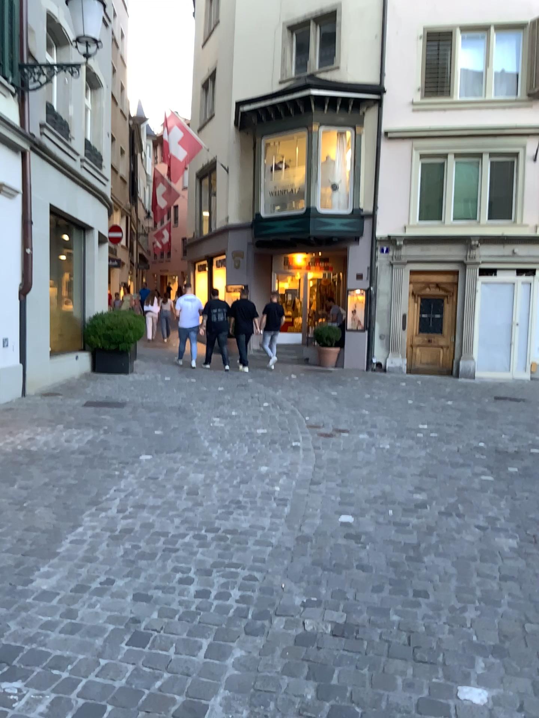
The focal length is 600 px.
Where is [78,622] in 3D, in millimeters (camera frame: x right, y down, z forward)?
(-748, 1072, 2369)

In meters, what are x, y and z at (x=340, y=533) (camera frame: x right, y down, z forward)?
(0.40, 1.02, 3.38)

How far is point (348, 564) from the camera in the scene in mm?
2975

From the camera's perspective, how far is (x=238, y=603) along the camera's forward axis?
8.43ft

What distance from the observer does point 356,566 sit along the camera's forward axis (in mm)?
2943

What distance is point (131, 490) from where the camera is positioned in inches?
156

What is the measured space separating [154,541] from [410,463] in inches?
96.9

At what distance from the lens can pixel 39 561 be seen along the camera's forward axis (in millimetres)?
2887

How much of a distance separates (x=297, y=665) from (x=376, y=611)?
1.66ft

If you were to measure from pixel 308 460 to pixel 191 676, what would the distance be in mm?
2978

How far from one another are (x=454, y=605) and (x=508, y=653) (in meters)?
0.35

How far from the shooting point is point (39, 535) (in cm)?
318

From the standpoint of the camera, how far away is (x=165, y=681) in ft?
6.66

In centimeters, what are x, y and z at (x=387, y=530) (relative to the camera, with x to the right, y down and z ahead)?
(68, 102, 343)

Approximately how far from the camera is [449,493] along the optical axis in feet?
13.4

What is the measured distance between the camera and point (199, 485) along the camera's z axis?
13.7 ft
